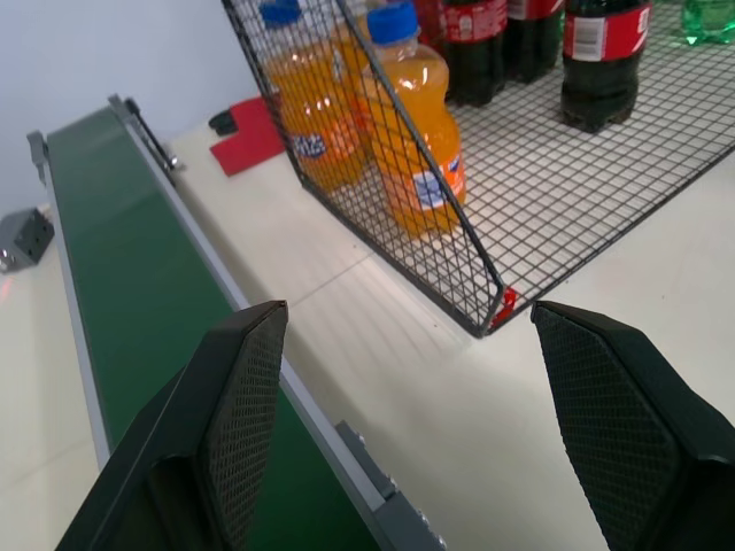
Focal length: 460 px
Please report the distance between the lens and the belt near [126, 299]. 275 millimetres
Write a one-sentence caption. A gripper reaches over a white surface between a green conveyor belt and a wire basket of soda bottles.
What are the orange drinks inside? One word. Basket
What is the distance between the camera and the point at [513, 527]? 208 millimetres
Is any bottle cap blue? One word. Yes
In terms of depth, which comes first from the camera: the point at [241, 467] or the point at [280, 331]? The point at [241, 467]
